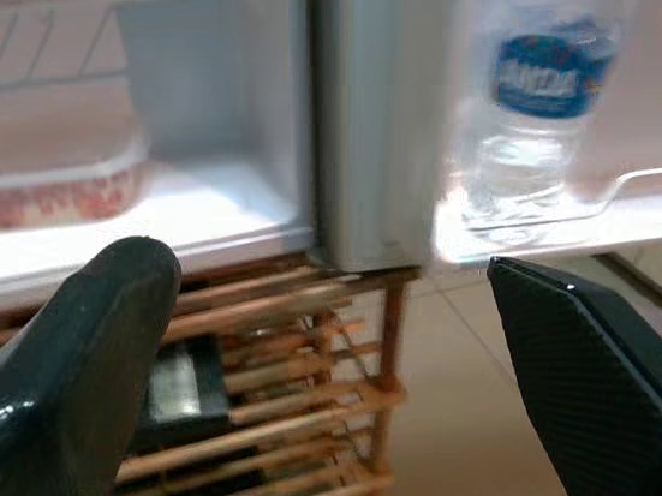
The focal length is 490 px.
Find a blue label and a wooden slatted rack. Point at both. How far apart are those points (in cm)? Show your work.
Blue label: pixel (543, 75), depth ≈ 27.1 cm
Wooden slatted rack: pixel (279, 300), depth ≈ 41.0 cm
Difference in the image plane ≈ 21.1 cm
Depth difference = 41.0 - 27.1 = 13.9 cm
Distance = √(difference in the image plane² + depth difference²) = √(21.1² + 13.9²) = 25.3 cm
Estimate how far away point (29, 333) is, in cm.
6.3
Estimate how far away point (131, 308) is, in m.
0.07
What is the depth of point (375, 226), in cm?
36.9
